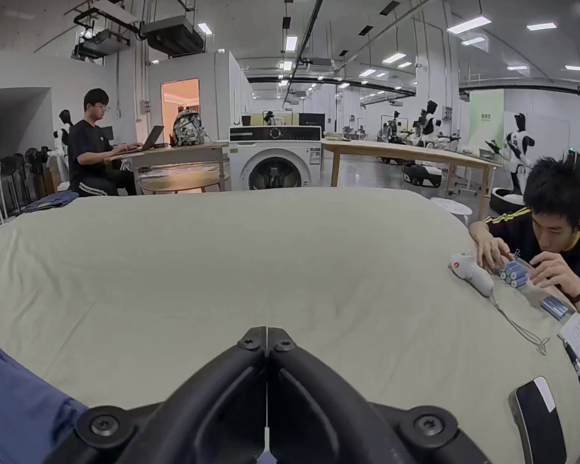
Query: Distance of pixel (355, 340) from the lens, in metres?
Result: 0.302
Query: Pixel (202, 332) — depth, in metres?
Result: 0.303
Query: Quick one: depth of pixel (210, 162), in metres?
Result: 1.622
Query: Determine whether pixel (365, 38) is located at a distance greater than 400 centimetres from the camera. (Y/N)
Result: Y.
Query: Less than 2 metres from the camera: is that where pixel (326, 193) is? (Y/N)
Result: Y.
